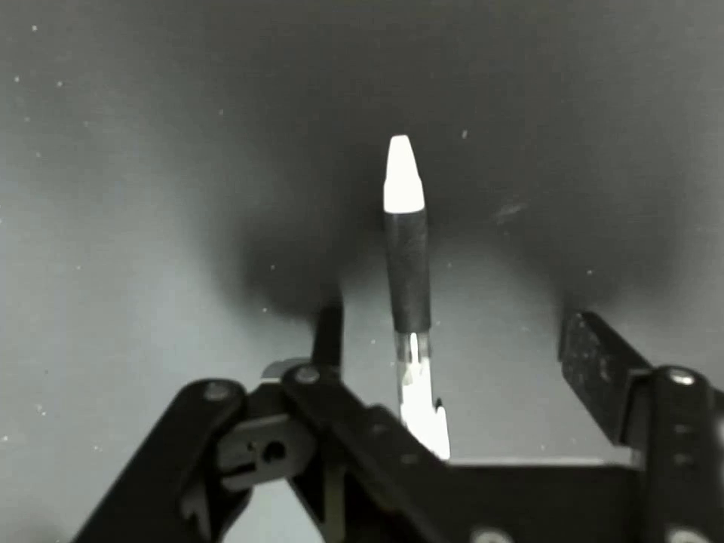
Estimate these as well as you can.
Q: Please report the distance between the lens and pixel x=618, y=207. Reply in plain English.
A: That's 161 millimetres.
Q: In this picture, how far from the camera is pixel x=507, y=356? Reply in plain English.
A: Maybe 173 millimetres.
Q: Let me check the distance from pixel x=415, y=123 to pixel x=507, y=356. Reply in plain English.
A: Around 77 millimetres, point to point.
Q: Tell me the distance from the camera to pixel x=415, y=123. Reply in plain English.
A: 150 millimetres.
